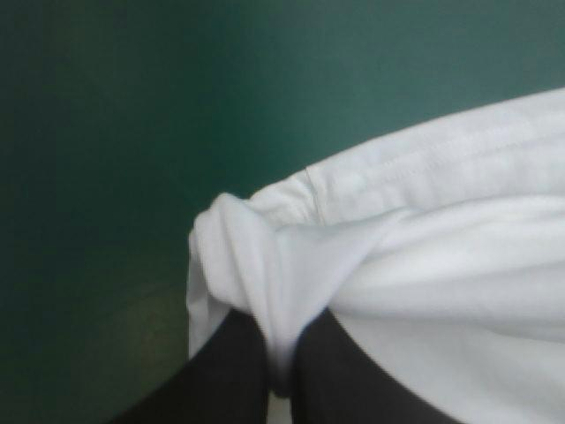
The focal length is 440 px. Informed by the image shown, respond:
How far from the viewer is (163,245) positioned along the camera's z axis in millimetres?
209

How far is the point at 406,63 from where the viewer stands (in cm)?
19.9

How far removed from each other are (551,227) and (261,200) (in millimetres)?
114

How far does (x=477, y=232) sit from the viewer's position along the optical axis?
6.61 inches

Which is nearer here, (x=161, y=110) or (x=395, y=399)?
(x=395, y=399)

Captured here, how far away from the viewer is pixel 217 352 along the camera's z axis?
0.260ft

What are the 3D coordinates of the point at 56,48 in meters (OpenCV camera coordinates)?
(-0.111, -0.071, 0.220)

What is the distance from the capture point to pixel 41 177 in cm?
21.7

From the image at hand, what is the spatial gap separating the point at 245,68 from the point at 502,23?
0.381 ft

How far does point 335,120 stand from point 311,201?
0.04 m

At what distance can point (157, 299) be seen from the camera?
0.684 ft

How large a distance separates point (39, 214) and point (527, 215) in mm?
218

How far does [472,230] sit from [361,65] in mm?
88

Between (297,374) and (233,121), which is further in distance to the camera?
(233,121)

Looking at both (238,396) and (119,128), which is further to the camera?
(119,128)

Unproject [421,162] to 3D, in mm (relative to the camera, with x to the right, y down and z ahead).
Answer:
(60, -12, 186)

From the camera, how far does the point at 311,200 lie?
19.2 cm

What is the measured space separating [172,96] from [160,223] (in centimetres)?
6.2

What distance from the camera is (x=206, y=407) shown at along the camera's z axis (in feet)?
0.20

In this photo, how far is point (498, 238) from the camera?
0.549 ft

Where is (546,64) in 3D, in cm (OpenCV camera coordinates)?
(11.6, -5.5, 19.2)
